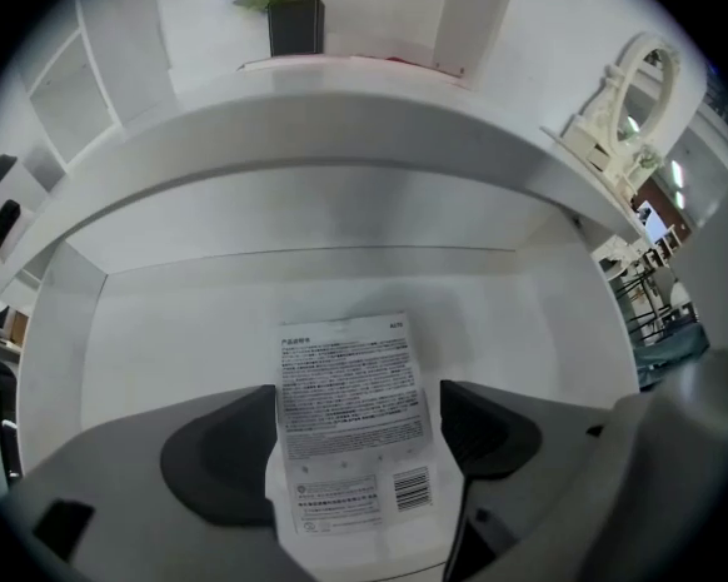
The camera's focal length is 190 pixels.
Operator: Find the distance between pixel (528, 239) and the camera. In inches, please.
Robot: 6.8 inches
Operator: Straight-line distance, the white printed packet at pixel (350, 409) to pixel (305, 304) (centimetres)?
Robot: 7.7 centimetres
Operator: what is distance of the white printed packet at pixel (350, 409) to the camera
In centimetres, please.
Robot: 9.6 centimetres
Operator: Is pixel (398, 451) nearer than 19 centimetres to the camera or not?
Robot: Yes
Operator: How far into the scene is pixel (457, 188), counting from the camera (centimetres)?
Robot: 11.5 centimetres
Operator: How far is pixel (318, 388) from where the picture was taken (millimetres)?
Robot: 101 millimetres
